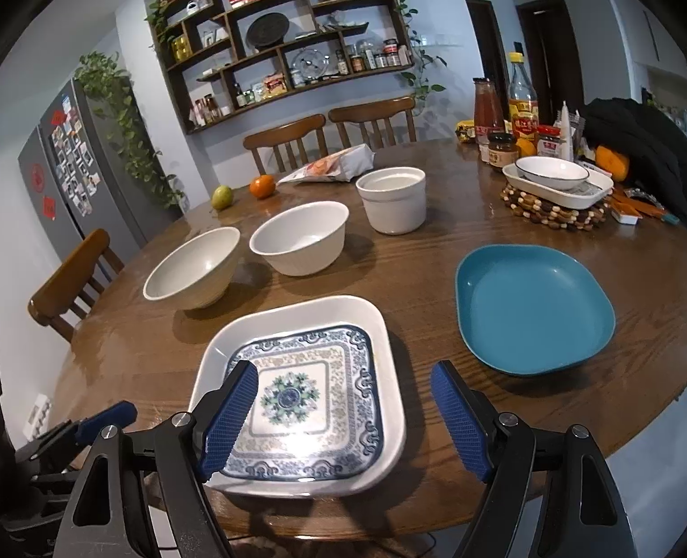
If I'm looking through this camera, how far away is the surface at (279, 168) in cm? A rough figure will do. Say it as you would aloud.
one hundred thirty-one centimetres
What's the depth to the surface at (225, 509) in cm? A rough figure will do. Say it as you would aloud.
twelve centimetres
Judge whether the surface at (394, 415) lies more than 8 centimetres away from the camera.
yep
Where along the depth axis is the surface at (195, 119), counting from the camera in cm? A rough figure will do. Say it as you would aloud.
one hundred twenty centimetres
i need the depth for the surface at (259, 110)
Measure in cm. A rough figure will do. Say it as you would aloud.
one hundred twenty-eight centimetres
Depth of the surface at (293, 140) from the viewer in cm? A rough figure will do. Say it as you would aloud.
one hundred twenty-eight centimetres
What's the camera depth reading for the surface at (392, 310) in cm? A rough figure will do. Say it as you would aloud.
twenty-two centimetres
